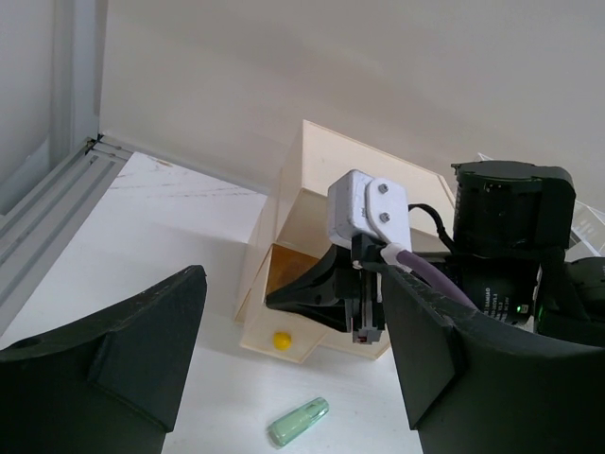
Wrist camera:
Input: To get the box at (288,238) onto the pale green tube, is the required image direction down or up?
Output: down
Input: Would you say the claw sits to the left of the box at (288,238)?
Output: No
